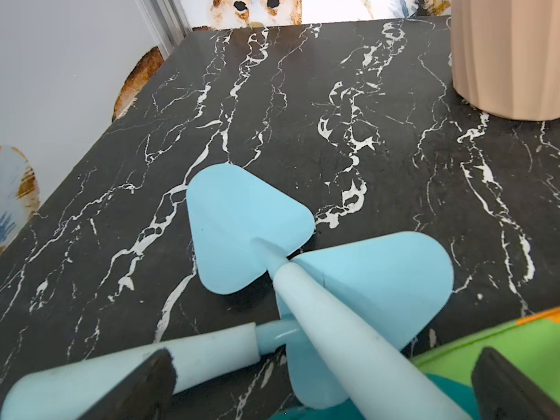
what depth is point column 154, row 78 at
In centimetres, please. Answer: Roughly 37 centimetres.
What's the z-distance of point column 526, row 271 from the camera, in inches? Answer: Roughly 6 inches.
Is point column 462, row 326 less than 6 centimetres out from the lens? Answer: No.
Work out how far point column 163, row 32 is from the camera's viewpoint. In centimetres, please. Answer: Roughly 45 centimetres.
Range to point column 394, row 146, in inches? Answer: Roughly 9 inches.
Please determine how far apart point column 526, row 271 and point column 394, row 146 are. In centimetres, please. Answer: Roughly 12 centimetres.
